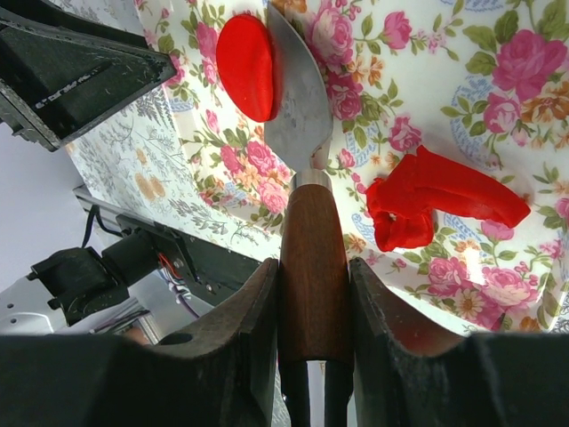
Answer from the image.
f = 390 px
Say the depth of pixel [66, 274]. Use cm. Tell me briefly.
Depth: 49.1cm.
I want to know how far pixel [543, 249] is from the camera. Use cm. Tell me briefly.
Close to 17.2cm.
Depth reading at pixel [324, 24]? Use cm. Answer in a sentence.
The camera is 19.6cm from pixel [324, 24].
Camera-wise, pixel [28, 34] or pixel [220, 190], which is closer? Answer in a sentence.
The nearer one is pixel [28, 34].
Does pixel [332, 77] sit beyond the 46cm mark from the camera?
No
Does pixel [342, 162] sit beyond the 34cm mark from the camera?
No
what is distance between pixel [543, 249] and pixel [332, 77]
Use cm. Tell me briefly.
About 13.8cm, straight-line.
